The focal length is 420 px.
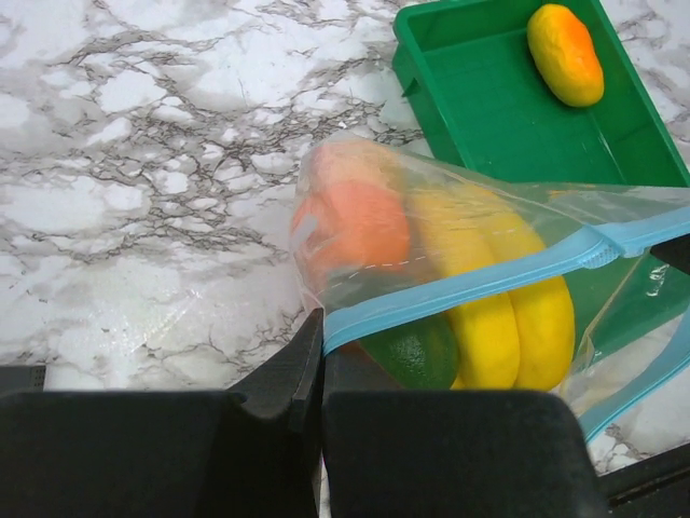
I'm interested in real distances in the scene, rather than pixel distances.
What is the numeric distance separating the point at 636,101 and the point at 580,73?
6.7cm

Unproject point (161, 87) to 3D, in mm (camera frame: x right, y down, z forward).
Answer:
(-177, -167, 396)

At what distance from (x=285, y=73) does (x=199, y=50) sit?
0.279 ft

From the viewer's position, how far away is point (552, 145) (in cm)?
48.0

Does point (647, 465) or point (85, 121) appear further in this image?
point (647, 465)

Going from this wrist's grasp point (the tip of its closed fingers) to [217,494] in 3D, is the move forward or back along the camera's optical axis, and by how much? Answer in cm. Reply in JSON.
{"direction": "back", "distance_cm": 11.4}

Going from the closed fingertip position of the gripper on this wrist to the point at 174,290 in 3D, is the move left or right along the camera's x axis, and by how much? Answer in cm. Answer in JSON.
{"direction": "left", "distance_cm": 14.4}

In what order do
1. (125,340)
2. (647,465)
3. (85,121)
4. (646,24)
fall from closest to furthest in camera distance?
(125,340) → (85,121) → (647,465) → (646,24)

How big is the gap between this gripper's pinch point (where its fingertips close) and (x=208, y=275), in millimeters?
252

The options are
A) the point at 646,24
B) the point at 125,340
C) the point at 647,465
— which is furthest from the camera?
the point at 646,24

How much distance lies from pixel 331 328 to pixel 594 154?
493 millimetres

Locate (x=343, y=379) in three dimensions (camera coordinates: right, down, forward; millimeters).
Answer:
(-1, 23, 85)

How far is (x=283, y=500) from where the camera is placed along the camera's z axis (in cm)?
6.1

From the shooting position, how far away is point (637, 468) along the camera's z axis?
0.426 m

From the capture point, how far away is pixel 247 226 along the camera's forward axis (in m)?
0.388

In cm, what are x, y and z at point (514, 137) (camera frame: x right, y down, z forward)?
(18.6, -14.2, 47.0)

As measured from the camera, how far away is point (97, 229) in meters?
0.359

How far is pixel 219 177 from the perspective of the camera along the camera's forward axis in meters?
0.392

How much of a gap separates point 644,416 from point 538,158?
0.297 m

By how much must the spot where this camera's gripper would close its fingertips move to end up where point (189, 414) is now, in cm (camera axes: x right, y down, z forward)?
(-0.5, -0.7, -11.7)

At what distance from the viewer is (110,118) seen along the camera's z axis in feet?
1.248

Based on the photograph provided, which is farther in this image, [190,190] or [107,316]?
[190,190]

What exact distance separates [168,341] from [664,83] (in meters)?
0.667

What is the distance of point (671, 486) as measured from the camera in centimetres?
43.0

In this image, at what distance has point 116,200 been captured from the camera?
0.368m

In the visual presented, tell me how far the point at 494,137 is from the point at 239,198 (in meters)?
0.283

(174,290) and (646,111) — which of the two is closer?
(174,290)
